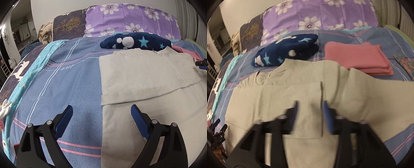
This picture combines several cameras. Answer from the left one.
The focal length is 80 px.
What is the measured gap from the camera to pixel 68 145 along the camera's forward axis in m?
0.095

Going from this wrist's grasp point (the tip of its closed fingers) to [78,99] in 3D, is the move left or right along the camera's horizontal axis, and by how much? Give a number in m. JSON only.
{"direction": "left", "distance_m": 0.053}

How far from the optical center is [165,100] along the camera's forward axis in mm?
118

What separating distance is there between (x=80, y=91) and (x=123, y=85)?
99 mm

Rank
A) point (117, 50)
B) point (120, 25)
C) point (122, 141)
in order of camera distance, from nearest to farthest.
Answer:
point (122, 141) < point (117, 50) < point (120, 25)

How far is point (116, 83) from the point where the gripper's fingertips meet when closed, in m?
0.058

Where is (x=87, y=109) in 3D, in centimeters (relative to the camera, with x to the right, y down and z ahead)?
(-3.0, 4.9, 14.4)

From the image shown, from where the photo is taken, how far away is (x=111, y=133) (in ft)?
0.330

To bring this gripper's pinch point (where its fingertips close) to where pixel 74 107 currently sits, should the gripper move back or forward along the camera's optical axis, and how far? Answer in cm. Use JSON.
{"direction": "forward", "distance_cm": 2.2}

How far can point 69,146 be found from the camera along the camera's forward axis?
0.095 m

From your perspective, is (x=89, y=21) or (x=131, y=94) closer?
(x=131, y=94)

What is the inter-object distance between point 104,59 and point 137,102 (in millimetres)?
160

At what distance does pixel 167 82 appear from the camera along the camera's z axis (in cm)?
14.6

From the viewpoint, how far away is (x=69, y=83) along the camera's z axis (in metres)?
0.221

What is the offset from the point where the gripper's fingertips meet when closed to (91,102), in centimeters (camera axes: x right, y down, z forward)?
(-2.2, 0.1, 2.4)

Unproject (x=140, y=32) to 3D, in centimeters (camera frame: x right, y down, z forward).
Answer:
(19.3, -26.2, 31.0)

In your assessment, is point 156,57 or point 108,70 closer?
point 108,70

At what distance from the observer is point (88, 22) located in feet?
2.477

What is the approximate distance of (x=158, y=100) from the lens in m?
0.123

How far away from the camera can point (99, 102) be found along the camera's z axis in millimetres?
150

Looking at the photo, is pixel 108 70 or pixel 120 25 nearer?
pixel 108 70

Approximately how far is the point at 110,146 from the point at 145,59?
0.818 feet

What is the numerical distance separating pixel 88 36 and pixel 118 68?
2.573ft

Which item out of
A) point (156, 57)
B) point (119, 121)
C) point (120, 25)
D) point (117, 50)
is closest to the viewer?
point (119, 121)

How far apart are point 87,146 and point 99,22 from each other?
1.052m

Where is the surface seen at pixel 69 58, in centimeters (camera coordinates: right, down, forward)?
(-17.6, -13.6, 38.6)

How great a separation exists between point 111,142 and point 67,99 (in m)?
0.136
